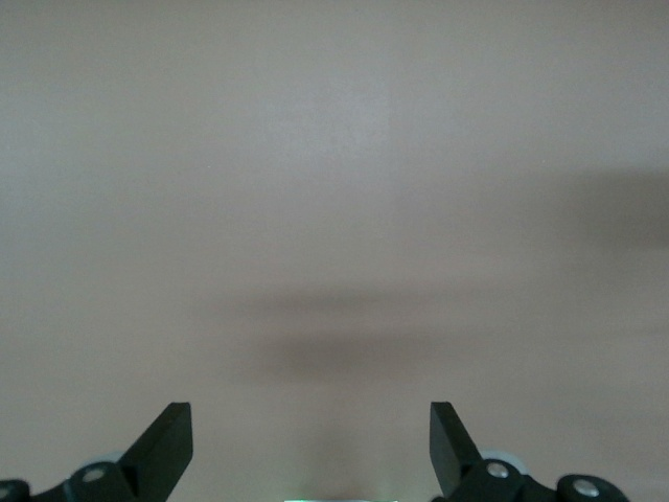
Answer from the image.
Checking: how far is the spot at pixel (516,187) from my camera right now, in cm? Digits only. 57.3
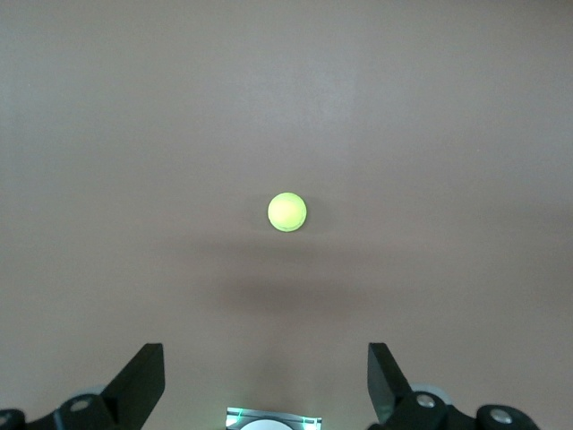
Checking: how far is the spot at pixel (396,235) from my camera right now, in cm? Digits only. 60.8
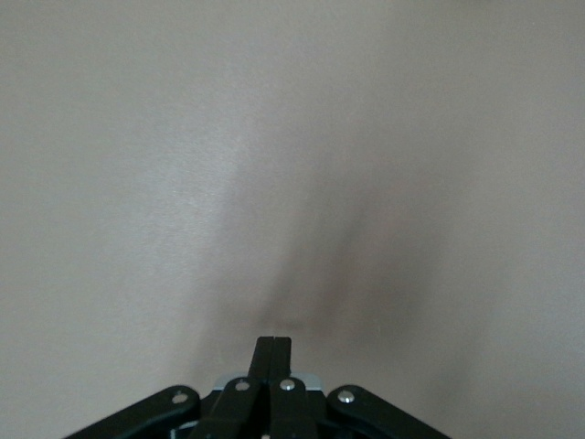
Checking: how far is the spot at pixel (29,293) from my camera right now, in cm? Digits only. 15.9
